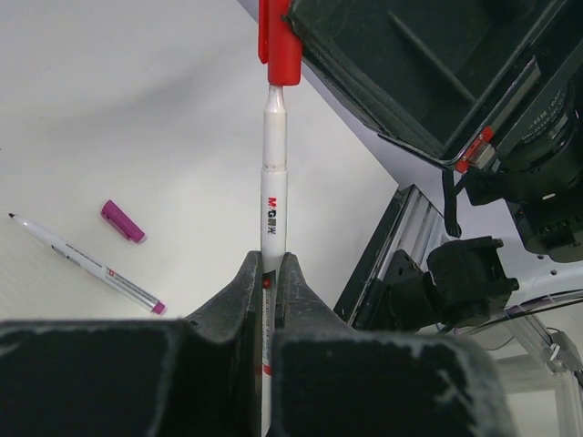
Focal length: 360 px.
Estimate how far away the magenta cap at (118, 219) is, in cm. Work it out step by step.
Real size: about 4.3 cm
Edges: (103, 204), (140, 241)
Apparent size = sqrt((140 - 103)^2 + (241 - 204)^2) = 52 px
Depth = focal length * real size / apparent size = 360 * 4.3 / 52 = 29.8 cm
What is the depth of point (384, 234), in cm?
56.0
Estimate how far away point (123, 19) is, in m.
0.425
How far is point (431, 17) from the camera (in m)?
0.120
